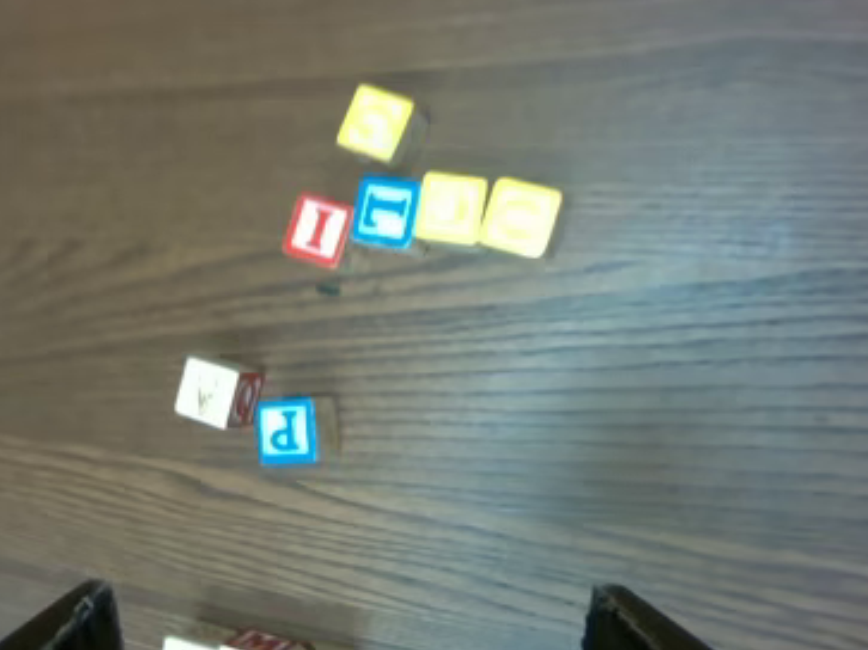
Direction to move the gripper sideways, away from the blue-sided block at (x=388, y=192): left.
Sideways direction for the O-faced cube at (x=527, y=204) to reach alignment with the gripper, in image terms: left.
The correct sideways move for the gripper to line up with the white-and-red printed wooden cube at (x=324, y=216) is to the left.
